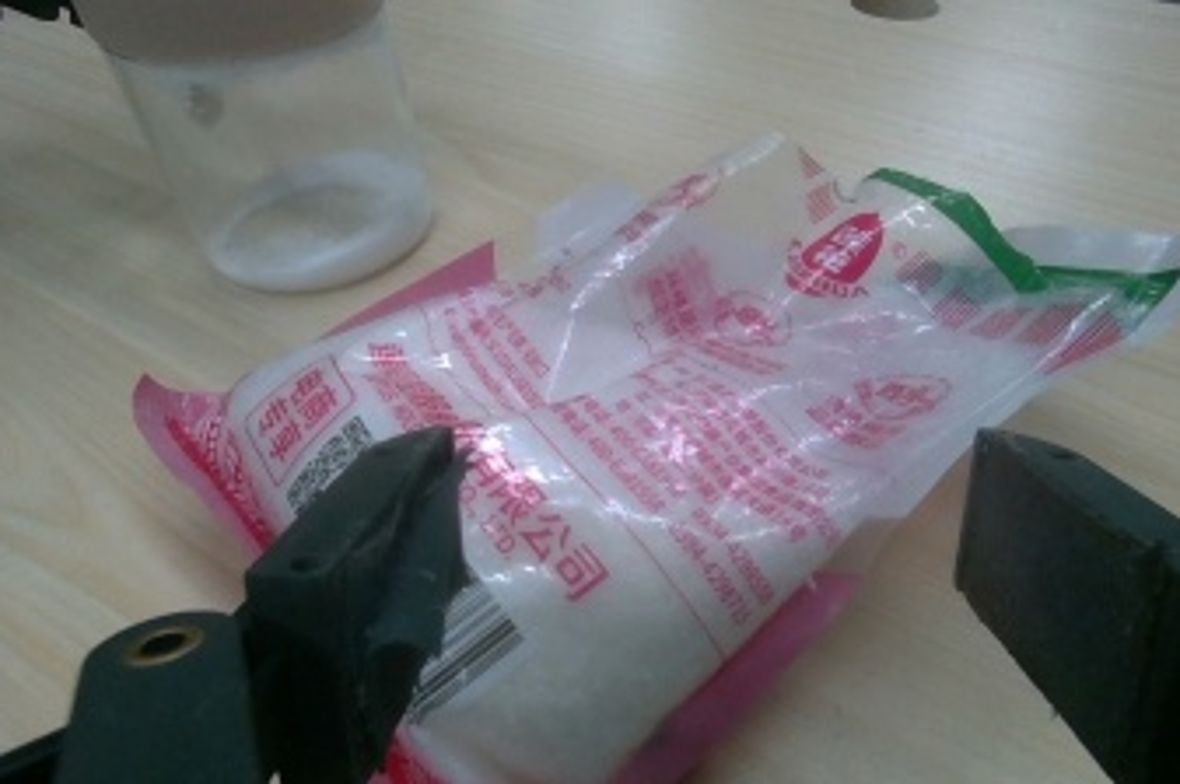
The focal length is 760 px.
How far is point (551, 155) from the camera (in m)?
0.312
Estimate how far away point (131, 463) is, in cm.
20.2
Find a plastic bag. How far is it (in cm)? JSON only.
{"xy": [716, 386], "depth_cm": 15.9}
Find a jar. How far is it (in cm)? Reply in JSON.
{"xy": [260, 78], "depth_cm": 19.9}
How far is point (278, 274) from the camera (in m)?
0.242
